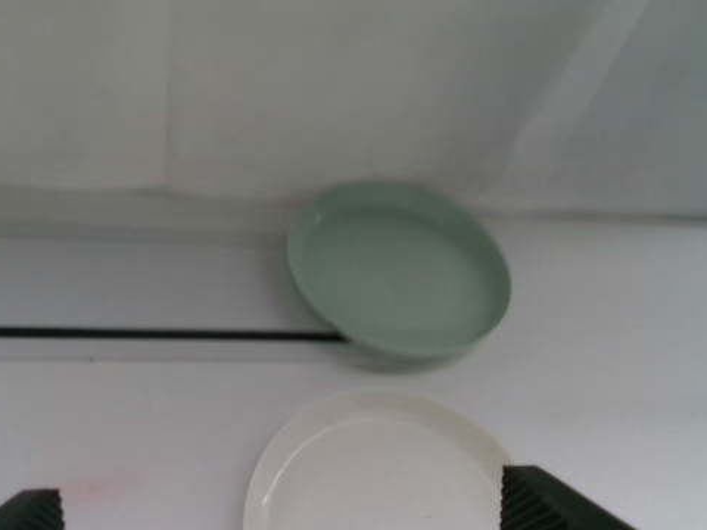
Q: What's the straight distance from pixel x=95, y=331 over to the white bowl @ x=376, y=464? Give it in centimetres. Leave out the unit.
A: 22.4
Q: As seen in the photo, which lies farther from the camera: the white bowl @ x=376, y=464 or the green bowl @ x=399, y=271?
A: green bowl
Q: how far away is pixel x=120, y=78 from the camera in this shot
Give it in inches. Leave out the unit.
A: 18.7
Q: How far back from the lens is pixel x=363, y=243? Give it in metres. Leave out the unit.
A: 0.583
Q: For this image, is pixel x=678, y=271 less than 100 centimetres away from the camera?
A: Yep.
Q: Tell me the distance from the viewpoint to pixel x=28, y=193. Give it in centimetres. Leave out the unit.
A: 55.4
